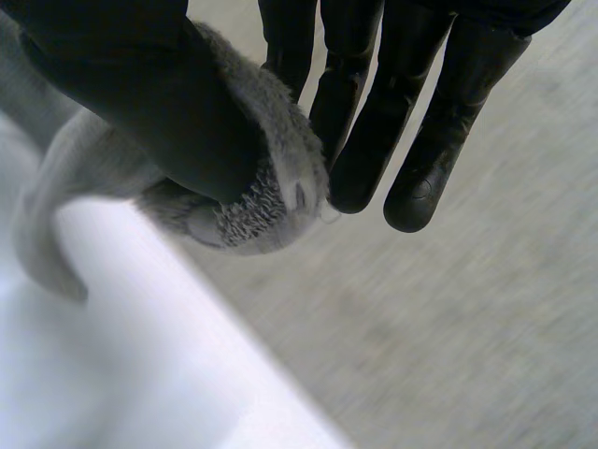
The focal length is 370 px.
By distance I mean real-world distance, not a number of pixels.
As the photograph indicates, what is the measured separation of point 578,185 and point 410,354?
330mm

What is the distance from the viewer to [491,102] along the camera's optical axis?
1.722 feet

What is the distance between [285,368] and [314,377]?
0.047m

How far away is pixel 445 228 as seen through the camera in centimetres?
53.3

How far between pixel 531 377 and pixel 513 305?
0.100 meters

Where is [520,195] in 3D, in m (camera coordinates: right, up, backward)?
(0.316, 0.037, -0.513)

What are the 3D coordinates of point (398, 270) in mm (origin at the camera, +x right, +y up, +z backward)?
(152, -73, -546)

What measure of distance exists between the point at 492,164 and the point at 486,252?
126mm

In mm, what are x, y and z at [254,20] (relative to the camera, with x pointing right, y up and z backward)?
(-68, 334, -608)

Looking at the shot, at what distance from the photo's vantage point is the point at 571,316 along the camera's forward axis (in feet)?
1.623

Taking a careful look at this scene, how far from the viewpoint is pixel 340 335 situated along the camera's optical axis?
1.840ft

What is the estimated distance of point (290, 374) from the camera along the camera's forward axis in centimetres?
57.7

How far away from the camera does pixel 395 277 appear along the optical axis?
1.792ft

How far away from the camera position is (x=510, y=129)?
0.519m

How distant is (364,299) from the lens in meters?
0.555

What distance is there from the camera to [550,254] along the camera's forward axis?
0.502 meters

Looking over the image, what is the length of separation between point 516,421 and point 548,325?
14.1 centimetres

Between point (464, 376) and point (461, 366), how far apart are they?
0.050 feet
